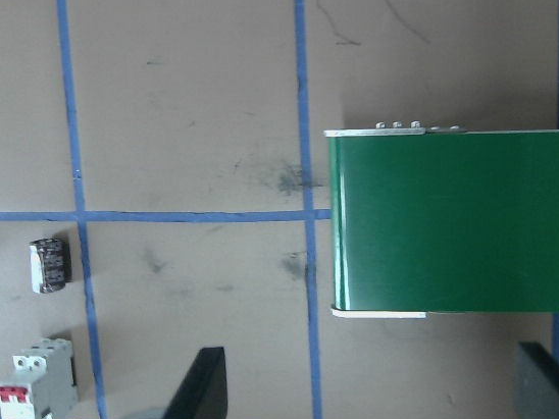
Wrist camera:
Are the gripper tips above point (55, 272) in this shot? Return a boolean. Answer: false
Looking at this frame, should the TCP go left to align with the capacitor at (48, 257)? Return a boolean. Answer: true
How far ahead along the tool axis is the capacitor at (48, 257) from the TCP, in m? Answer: ~0.316 m
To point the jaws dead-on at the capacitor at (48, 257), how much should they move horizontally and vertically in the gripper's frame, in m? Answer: left: 0.298 m, down: 0.048 m
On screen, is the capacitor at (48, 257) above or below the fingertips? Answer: above
